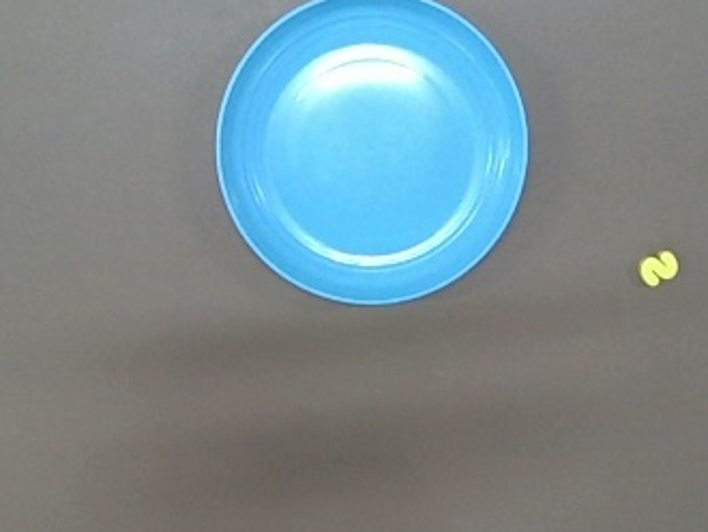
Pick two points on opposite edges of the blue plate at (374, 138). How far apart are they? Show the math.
Actual size: about 19.6 cm
Edges: (217, 146), (526, 146)
Apparent size = 526 - 217 = 309 px
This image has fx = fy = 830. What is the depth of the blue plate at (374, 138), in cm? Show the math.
Distance from the camera = focal length * actual size / apparent size = 830 * 19.6 / 309 = 52.6 cm
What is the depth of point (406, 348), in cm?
57.7
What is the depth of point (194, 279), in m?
0.567
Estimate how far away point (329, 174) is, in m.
0.547
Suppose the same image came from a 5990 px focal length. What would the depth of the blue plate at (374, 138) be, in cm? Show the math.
Distance from the camera = focal length * actual size / apparent size = 5990 * 19.6 / 309 = 379.9 cm
